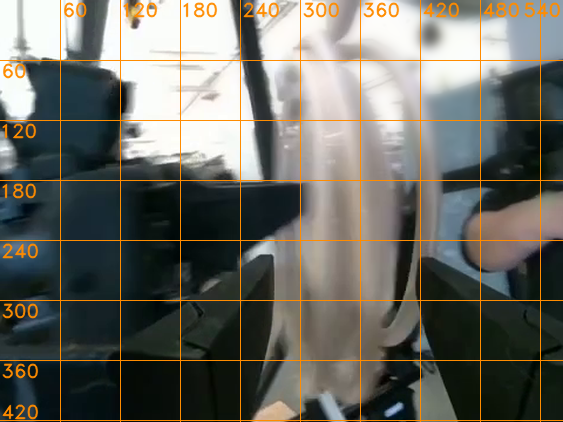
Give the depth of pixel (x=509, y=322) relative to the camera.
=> 0.06 meters.
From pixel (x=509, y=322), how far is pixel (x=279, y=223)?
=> 0.15 meters.
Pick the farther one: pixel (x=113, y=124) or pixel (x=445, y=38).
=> Pixel (x=445, y=38).
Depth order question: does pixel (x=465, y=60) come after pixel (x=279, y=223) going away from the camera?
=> Yes.
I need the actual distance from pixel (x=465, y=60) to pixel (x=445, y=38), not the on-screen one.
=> 0.28 meters.
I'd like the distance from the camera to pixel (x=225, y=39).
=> 3.78 meters.
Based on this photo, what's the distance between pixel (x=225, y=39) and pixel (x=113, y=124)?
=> 3.96 meters.
